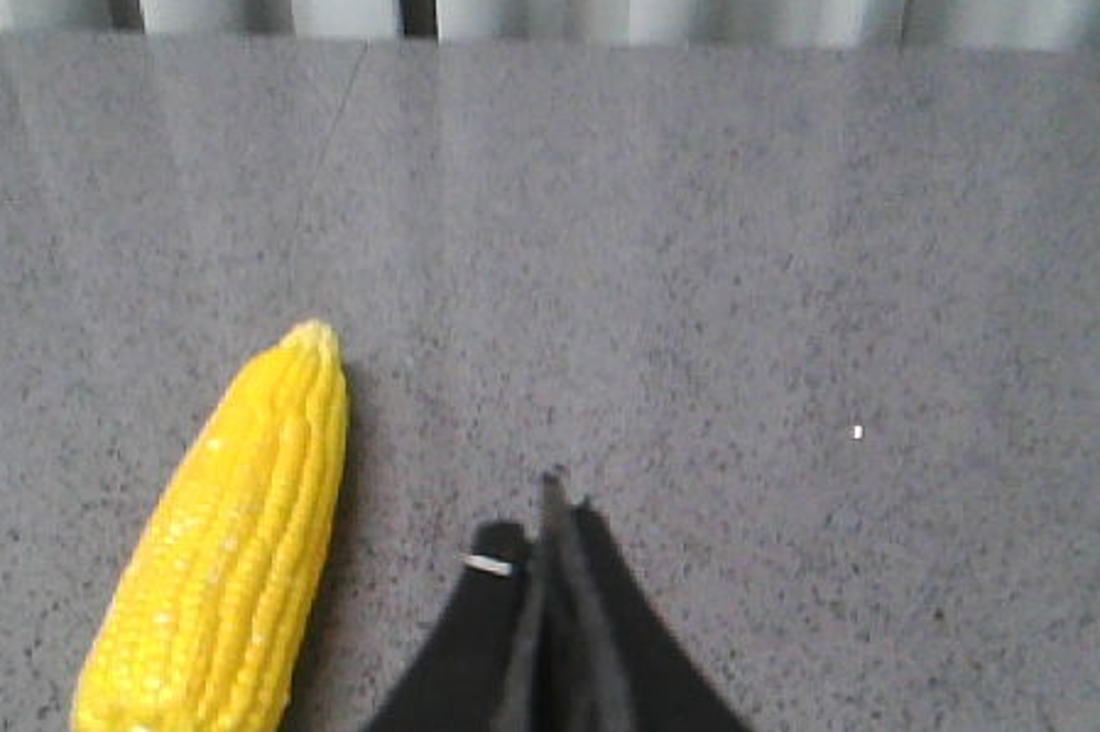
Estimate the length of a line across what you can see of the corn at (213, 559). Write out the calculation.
True size: about 4.9 cm
Opposite edges: (145, 531), (313, 601)
Apparent size = sqrt((313 - 145)^2 + (601 - 531)^2) = 182 px
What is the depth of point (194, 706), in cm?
28.8
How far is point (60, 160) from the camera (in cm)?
58.8
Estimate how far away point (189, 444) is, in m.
0.42
